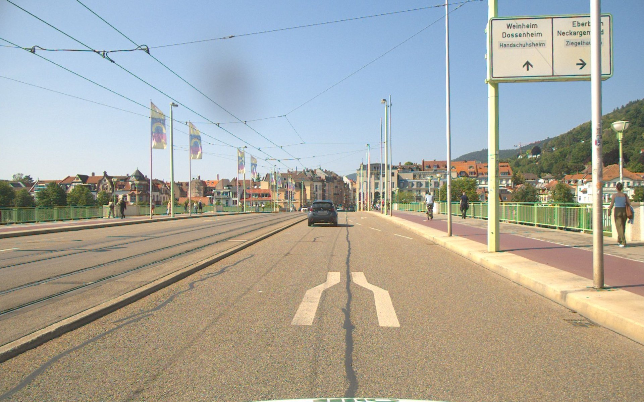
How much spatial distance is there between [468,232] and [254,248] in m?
8.92

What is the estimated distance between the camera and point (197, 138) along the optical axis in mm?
59424

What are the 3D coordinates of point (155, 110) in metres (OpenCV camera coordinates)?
(-15.03, -7.32, 47.31)

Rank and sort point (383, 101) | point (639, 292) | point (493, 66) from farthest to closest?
point (383, 101) → point (493, 66) → point (639, 292)

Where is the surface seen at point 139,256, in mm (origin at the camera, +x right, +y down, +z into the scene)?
(-5034, 1493, 14489)

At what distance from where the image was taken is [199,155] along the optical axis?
59366 millimetres

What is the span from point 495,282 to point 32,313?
7760 mm

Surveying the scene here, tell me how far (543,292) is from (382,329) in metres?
3.92

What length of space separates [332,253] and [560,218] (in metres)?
11.1

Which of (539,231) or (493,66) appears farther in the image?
(539,231)

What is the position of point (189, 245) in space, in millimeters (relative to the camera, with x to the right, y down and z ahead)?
(-4449, 1456, 17403)

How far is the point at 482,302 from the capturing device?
827 cm

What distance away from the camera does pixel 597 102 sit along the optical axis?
826cm

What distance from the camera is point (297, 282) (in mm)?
10103

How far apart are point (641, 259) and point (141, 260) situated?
11.3 meters

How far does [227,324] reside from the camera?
6.68 m

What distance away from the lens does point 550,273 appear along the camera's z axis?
9.90 metres

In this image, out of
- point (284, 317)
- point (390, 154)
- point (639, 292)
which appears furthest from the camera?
point (390, 154)

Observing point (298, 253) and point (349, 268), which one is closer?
point (349, 268)

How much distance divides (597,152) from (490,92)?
6.32 m

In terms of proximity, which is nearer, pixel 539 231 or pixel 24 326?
pixel 24 326

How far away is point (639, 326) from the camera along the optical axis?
6109 millimetres

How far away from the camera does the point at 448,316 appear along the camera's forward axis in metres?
7.28
